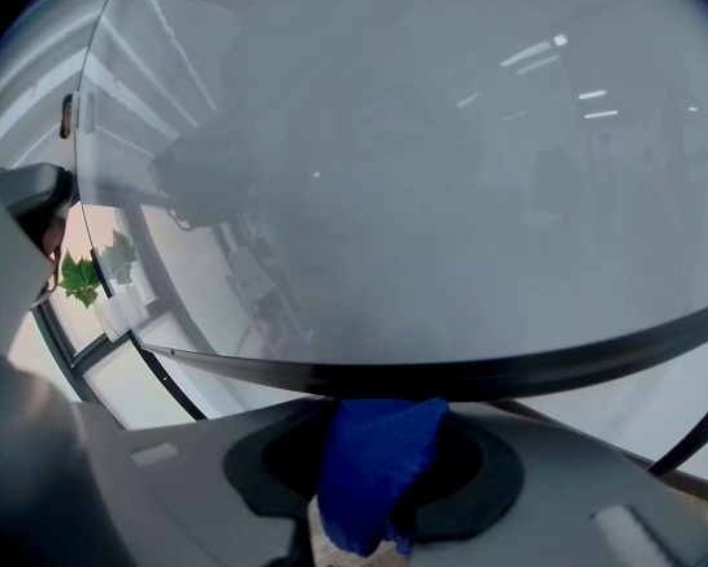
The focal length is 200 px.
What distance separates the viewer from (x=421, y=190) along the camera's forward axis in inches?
1.97

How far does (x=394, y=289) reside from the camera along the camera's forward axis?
0.066 metres

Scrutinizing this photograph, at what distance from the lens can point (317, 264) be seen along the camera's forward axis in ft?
0.243

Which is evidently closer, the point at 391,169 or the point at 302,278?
the point at 391,169

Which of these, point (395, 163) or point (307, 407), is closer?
point (395, 163)

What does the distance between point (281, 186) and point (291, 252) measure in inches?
0.99

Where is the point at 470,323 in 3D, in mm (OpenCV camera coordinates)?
(40, 13, 60)

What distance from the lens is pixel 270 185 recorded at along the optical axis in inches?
2.67

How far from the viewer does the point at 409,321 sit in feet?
0.227

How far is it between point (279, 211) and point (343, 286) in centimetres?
3.7

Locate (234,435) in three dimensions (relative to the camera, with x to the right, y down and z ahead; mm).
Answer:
(-41, 49, 51)

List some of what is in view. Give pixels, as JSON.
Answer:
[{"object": "blue cloth", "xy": [376, 471]}]

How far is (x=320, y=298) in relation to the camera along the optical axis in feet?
0.267

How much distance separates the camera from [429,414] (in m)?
0.063

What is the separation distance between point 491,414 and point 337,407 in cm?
6.8

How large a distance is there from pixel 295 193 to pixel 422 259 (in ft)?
0.160

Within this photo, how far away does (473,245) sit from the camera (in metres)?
0.050
